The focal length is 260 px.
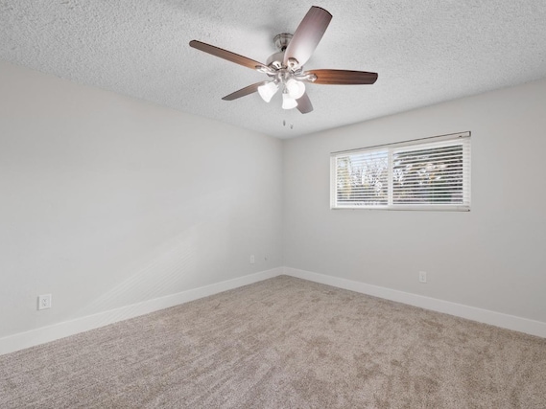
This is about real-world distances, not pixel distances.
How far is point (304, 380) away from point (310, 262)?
2.44 metres

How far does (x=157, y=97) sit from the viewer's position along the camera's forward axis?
2848 mm

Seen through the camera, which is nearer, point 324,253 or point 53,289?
point 53,289

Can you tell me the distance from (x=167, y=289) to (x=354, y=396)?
2.33 meters

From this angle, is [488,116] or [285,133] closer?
[488,116]

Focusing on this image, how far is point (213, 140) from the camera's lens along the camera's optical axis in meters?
3.58

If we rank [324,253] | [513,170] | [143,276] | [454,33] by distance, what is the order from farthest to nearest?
1. [324,253]
2. [143,276]
3. [513,170]
4. [454,33]

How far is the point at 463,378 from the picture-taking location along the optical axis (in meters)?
1.69

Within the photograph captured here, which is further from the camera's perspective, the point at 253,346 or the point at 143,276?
the point at 143,276

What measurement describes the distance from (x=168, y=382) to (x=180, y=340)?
0.57 meters

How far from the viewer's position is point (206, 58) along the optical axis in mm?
2075

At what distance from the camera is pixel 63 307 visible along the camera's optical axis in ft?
8.02

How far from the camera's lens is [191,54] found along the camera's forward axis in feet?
6.64

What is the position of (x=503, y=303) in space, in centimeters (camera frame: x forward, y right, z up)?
(242, 225, -96)

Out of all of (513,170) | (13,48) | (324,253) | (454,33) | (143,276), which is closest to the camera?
(454,33)

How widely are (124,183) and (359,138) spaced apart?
294 cm

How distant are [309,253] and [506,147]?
276 centimetres

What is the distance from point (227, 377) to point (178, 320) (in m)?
1.16

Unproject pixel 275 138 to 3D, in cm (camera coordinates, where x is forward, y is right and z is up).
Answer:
(443, 6, 113)

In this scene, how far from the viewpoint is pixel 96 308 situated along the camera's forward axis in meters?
2.62

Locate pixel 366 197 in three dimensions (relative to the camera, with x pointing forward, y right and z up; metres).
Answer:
(3.55, 1.30, 0.09)

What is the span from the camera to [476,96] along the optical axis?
2583 millimetres

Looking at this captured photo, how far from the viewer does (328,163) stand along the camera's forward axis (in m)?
3.92
